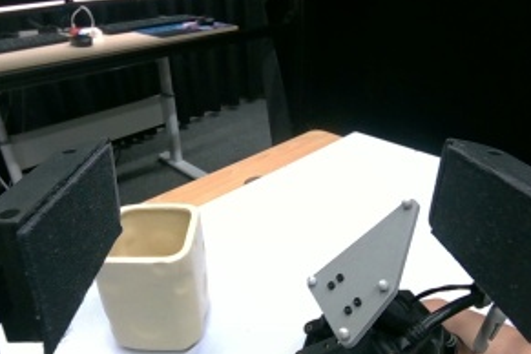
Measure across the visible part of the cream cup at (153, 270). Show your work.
Actual size ~ 12.6 cm
Edge pixels: (153, 205), (153, 351)
Size in pixels = 351 - 205 = 146 px
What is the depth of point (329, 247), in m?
0.47
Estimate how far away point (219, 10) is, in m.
2.50
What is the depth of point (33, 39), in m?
1.39
